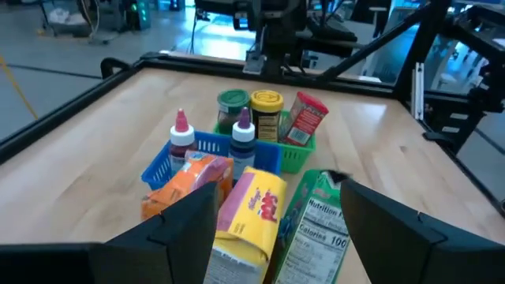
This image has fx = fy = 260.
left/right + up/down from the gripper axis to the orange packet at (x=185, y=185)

left: 55 millimeters, down: 26 millimeters

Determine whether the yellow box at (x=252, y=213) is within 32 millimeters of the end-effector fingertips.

no

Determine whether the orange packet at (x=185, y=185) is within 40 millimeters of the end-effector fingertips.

no

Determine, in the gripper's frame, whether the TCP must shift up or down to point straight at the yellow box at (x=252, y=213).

down

